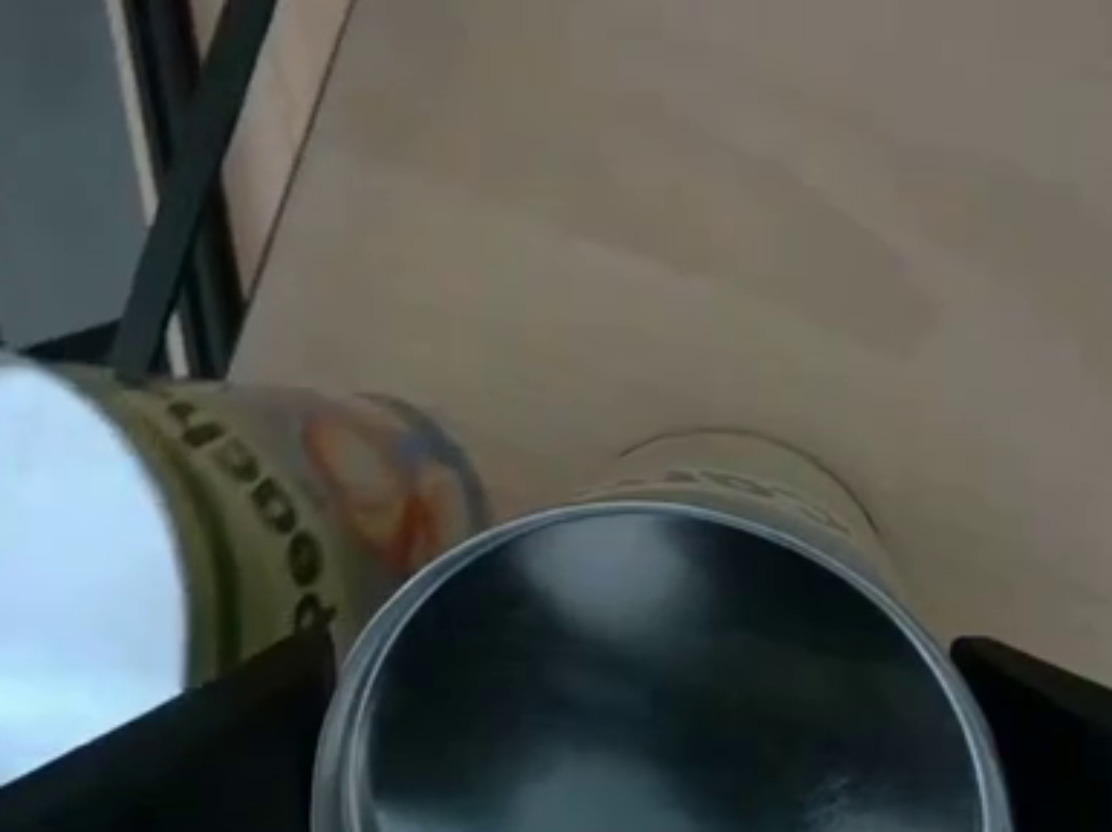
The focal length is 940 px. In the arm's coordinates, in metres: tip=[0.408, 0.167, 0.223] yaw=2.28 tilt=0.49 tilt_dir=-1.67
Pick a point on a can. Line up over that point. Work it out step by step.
Can: pixel (657, 761)
Going straight down, the gripper lands at: (665, 686)
Gap right in the picture ≈ 0.004 m
Gap up in the picture ≈ -0.005 m
Picture right, in the arm's axes = (cos(yaw), sin(yaw)) = (cos(2.28), sin(2.28)) = (-0.651, 0.759)
Picture up, in the arm's axes = (-sin(yaw), cos(yaw)) = (-0.759, -0.651)
Move = gap right · picture right + gap up · picture up = 0.004 · (-0.651, 0.759) + (-0.005) · (-0.759, -0.651) = (0.001, 0.006) m
Target = tip + move = (0.408, 0.167) + (0.001, 0.006) = (0.409, 0.173) m
Length of the move = √(0.001² + 0.006²) = 0.006 m
Lined up before moving (within 0.02 m)? 0.006 < 0.02, so yes
